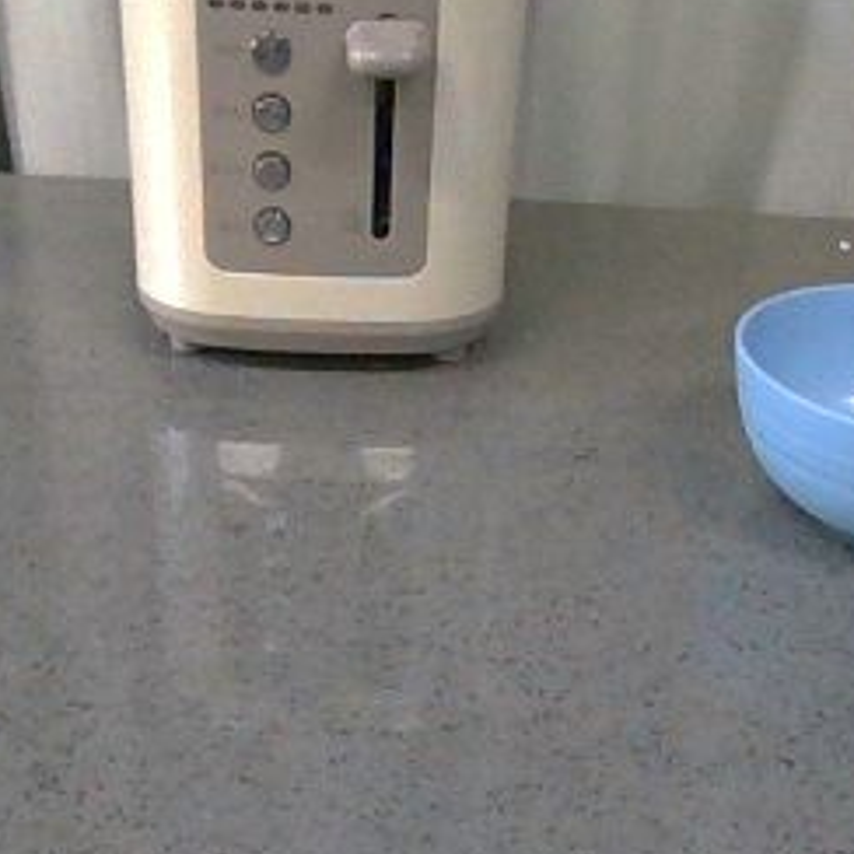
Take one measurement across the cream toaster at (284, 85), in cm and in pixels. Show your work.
Physical span ~ 14.1 cm
Endpoints: (127, 85), (516, 85)
Span in the image = 516 - 127 = 389 px
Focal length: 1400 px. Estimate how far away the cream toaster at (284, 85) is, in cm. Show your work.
Depth = focal length * physical span / span in the image = 1400 * 14.1 / 389 = 50.7 cm
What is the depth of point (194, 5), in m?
0.483
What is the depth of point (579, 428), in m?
0.531
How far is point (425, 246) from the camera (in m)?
0.528
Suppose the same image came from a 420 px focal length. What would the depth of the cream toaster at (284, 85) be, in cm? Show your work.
Depth = focal length * physical span / span in the image = 420 * 14.1 / 389 = 15.2 cm
